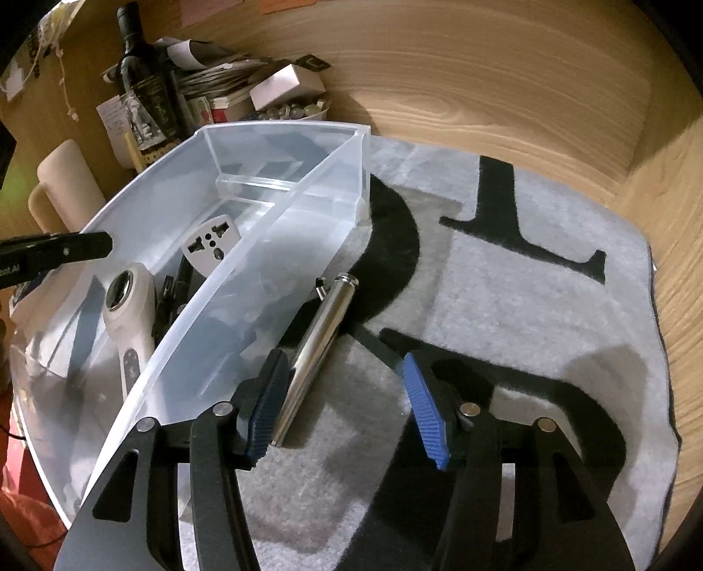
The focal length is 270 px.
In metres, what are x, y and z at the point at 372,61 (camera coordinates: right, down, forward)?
(0.036, -0.291, 0.250)

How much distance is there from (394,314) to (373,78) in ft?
1.016

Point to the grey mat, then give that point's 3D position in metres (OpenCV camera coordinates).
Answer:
[505,281], at (0.113, -0.007, 0.165)

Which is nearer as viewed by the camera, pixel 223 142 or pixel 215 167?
pixel 223 142

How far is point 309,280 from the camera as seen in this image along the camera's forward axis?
0.163 m

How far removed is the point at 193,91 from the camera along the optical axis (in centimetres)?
23.6

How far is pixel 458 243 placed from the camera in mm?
188

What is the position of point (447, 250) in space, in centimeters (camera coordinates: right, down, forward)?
(7.5, -2.9, 18.5)

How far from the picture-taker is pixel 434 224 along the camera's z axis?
20.2cm

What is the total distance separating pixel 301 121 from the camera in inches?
6.42

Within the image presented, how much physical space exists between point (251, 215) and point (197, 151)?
3.37 inches

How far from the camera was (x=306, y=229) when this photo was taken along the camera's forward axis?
0.445 feet

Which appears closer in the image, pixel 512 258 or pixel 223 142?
pixel 512 258

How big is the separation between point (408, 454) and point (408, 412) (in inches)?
0.86

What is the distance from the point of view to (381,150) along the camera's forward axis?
274 millimetres

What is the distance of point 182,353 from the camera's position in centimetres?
7.6

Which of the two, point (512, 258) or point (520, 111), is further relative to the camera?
point (520, 111)

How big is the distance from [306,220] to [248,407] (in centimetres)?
9.1
